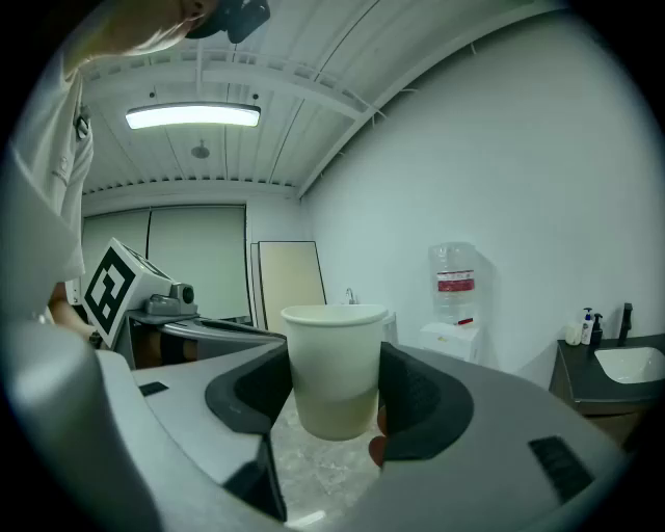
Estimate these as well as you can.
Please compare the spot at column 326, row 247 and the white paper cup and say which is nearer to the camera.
The white paper cup.
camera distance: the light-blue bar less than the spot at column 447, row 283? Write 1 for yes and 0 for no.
There isn't a light-blue bar in this view.
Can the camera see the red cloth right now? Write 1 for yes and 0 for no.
0
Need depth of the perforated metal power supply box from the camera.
I can't spot any perforated metal power supply box.
